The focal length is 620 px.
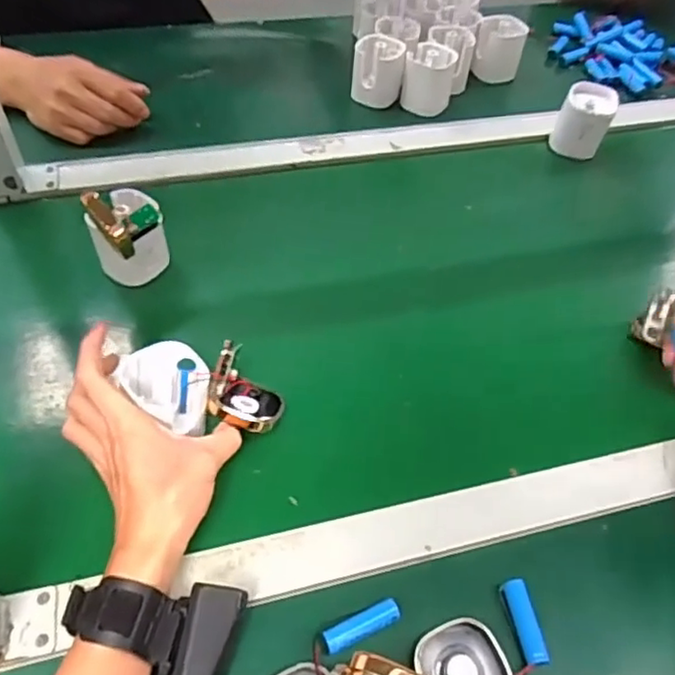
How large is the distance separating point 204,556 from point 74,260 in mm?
359

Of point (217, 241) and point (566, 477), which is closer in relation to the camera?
point (566, 477)

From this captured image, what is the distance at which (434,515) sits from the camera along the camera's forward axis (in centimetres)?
43.8

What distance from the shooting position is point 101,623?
1.094 feet

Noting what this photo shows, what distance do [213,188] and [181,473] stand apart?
0.364 meters

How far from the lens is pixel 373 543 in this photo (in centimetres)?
42.7

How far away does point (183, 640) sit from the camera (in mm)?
346

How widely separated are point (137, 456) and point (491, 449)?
0.391m

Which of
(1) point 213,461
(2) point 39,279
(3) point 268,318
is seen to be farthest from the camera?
(3) point 268,318

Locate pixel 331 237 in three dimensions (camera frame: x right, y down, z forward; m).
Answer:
(-0.007, -0.114, 0.704)

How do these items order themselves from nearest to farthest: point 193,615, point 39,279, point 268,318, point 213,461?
1. point 193,615
2. point 213,461
3. point 39,279
4. point 268,318

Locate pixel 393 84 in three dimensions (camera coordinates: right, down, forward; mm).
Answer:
(69, -312, 763)

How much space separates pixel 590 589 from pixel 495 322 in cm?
30.5

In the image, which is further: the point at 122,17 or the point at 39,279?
the point at 122,17

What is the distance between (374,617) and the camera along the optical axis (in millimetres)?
384

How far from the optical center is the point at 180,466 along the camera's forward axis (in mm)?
394

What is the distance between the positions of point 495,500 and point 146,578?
241mm

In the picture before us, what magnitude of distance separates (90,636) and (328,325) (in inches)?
16.76

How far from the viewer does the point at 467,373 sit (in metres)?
0.675

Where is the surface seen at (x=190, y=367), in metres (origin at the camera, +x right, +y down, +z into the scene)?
(-0.105, 0.022, 0.442)

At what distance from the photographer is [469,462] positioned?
65.8 cm

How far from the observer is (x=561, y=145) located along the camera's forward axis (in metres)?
0.749
